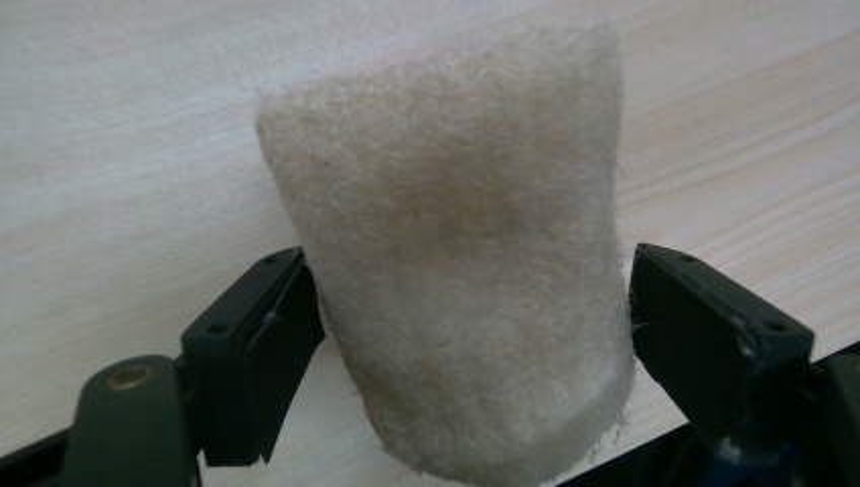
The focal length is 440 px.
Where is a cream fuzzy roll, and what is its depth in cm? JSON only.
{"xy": [441, 157], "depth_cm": 5.4}
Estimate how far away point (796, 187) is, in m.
0.149
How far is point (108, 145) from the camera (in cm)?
11.0
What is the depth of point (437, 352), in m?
0.065
